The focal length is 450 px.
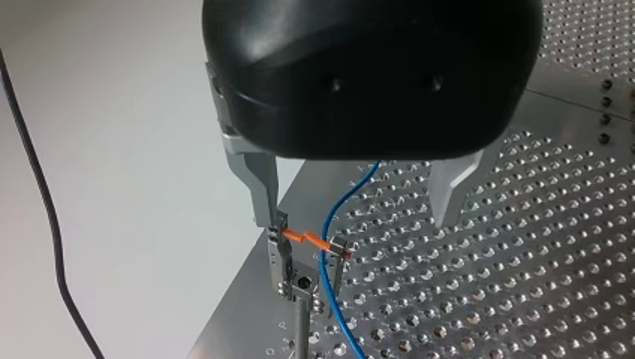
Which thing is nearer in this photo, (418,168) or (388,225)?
(388,225)

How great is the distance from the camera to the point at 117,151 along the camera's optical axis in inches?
16.64

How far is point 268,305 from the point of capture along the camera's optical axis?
33.1cm

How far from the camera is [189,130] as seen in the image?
1.446 feet

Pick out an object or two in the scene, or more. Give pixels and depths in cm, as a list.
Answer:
- clip (316, 243): 17.7 cm

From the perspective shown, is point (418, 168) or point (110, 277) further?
point (418, 168)

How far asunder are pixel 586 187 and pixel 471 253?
139 mm

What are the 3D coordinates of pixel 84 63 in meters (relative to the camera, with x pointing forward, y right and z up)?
(0.506, -0.264, 0.144)

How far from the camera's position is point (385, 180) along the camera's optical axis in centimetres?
40.7

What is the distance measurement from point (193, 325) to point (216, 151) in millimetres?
167

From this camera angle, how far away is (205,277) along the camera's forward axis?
0.347 meters

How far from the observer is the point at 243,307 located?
0.329m

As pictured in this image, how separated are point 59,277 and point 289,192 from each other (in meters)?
0.183

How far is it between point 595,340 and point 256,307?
24.4 cm

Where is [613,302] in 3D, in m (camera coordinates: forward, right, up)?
(0.344, 0.219, -0.082)

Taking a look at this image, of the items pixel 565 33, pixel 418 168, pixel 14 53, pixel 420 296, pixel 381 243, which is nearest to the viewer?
pixel 420 296

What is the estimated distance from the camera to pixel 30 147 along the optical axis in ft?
0.898

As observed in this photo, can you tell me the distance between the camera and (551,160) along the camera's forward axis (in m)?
0.430
